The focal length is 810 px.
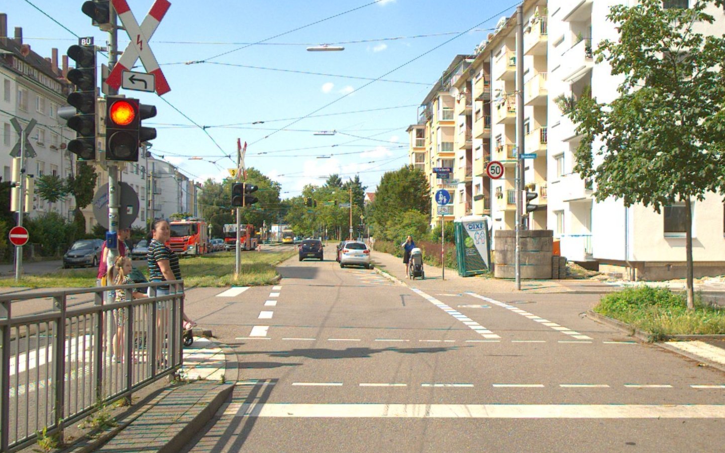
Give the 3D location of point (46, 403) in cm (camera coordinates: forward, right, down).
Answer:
(506, -194, 103)

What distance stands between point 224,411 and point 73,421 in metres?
1.81

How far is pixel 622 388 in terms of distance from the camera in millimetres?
8031

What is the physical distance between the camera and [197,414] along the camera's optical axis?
21.4ft

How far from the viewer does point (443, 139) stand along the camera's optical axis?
75210mm

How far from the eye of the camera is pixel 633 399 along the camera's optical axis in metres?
7.56

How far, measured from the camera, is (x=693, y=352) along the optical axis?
35.2ft

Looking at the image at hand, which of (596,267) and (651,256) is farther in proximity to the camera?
(596,267)

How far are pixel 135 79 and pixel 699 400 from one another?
7423mm

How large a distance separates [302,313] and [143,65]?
7164 millimetres

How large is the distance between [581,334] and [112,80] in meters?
8.00

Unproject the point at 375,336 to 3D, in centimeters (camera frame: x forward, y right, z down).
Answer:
(1273, 21, 165)

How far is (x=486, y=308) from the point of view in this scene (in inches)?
714

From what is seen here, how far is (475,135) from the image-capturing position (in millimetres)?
61175

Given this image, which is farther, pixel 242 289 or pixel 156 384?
pixel 242 289

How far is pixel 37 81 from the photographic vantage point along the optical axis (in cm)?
7372

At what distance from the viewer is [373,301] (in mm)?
20648

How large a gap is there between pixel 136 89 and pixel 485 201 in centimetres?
4936

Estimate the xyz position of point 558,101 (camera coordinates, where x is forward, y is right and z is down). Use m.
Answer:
(38.87, 9.50, -5.74)

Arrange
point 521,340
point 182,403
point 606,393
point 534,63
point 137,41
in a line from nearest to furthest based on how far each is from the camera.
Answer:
point 182,403, point 606,393, point 137,41, point 521,340, point 534,63

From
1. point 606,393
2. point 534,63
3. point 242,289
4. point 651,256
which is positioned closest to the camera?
point 606,393

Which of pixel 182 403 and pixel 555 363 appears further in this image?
pixel 555 363

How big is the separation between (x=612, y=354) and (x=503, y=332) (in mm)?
3119
